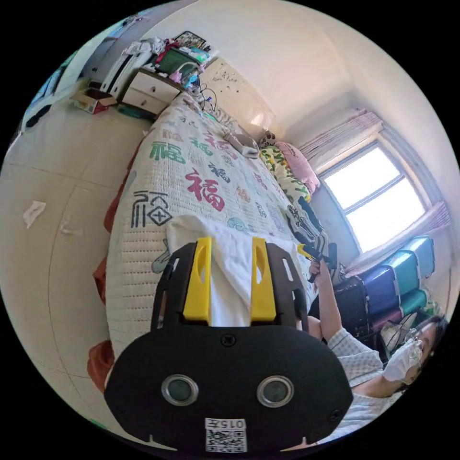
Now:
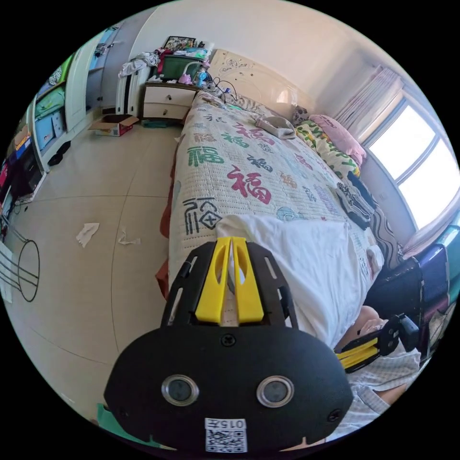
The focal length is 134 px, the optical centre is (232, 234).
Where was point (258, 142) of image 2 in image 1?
[222, 153]
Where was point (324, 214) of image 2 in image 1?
[272, 230]
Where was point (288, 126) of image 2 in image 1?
[253, 146]
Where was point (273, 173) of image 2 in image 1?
[230, 184]
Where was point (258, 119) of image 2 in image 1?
[228, 133]
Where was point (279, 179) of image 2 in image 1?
[234, 191]
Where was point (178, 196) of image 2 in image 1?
[130, 186]
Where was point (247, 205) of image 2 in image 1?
[199, 208]
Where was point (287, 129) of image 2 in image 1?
[252, 149]
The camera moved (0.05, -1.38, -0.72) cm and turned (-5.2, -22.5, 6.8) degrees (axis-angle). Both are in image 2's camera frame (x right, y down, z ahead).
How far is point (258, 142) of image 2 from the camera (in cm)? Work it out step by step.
Match in image 1: (222, 153)
Lens distortion: too large to triangulate
Depth ≈ 49.3 cm
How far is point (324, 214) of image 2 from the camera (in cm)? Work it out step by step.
Match in image 1: (272, 230)
Lens distortion: too large to triangulate
Depth ≈ 41.8 cm
